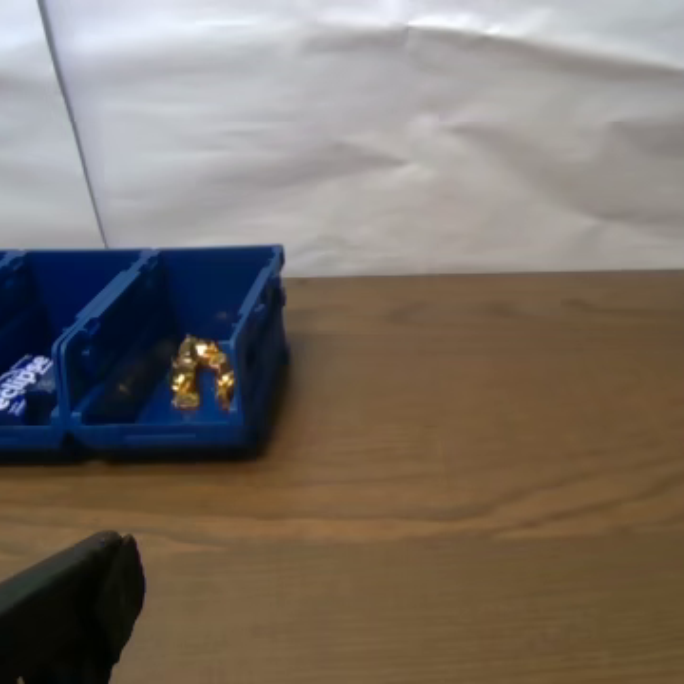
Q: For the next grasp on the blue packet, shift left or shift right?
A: left
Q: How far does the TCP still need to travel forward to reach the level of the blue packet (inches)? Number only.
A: 9.7
